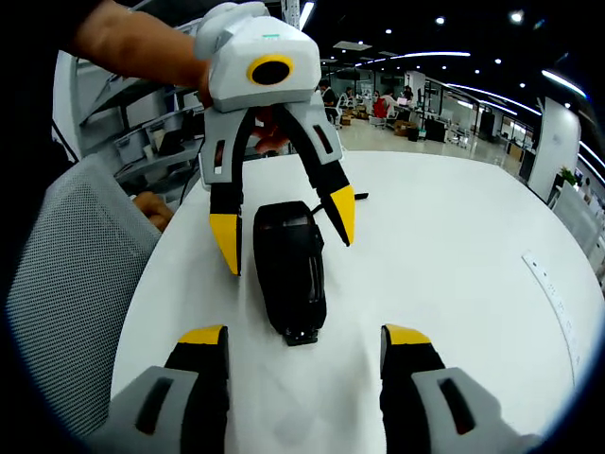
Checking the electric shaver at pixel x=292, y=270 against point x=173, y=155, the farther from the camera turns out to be point x=173, y=155.
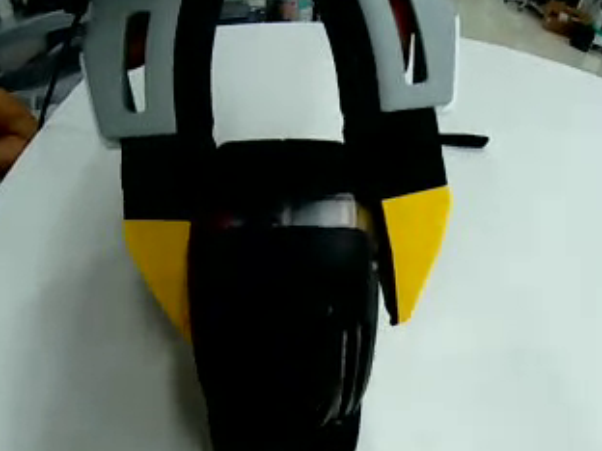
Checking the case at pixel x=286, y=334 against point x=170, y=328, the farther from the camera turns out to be point x=170, y=328.
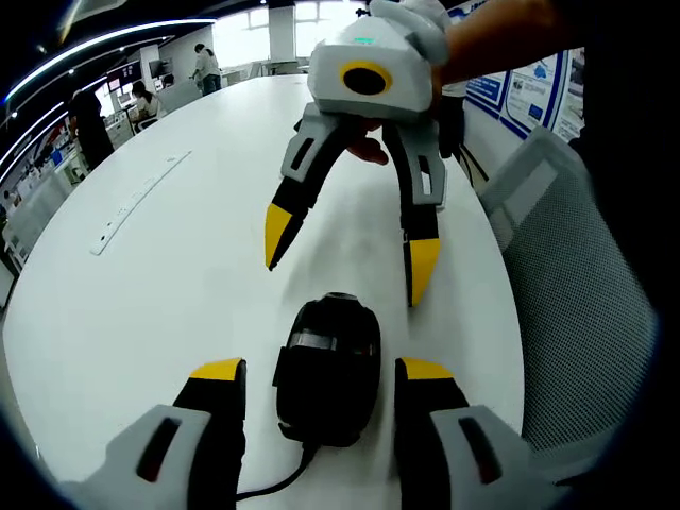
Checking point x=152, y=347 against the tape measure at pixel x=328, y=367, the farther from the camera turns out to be point x=152, y=347.
